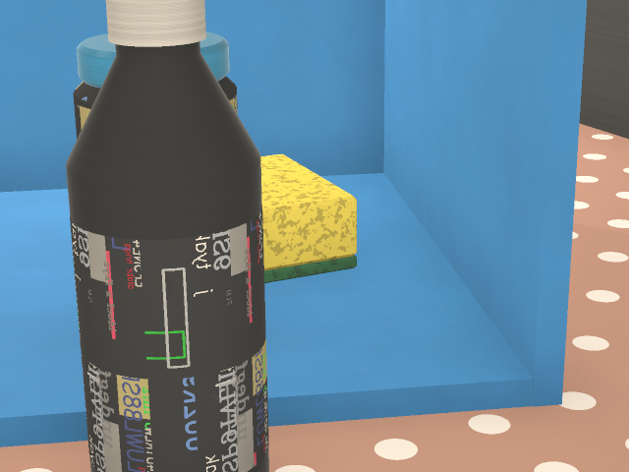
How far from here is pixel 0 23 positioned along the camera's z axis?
2.241 ft

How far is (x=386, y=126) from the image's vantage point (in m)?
0.727

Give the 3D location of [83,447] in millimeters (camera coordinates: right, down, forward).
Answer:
(-86, 79, 439)

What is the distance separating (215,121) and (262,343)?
0.078 m

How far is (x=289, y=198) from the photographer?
569 mm

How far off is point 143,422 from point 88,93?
15.1 centimetres

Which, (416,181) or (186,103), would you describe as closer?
(186,103)

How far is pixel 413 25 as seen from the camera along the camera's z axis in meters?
0.639

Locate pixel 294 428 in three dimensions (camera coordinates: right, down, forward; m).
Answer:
(-0.008, 0.073, 0.452)

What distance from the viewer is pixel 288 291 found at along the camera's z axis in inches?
21.80

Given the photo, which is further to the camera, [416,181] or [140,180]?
[416,181]

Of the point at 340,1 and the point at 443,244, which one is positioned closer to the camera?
the point at 443,244

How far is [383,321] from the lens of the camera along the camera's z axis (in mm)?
519

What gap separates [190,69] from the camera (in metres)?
0.358

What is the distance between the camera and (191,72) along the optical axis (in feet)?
1.173

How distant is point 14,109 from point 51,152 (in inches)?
1.32
